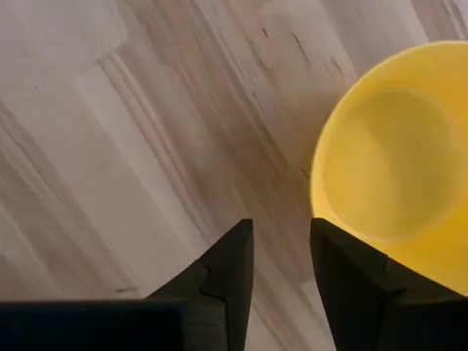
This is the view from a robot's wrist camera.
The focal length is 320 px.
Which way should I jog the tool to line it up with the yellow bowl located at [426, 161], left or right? From what I can see, right.
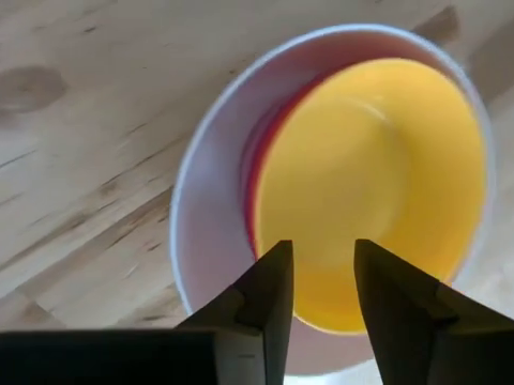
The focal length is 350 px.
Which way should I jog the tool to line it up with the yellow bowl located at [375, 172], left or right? From what I can see, right.
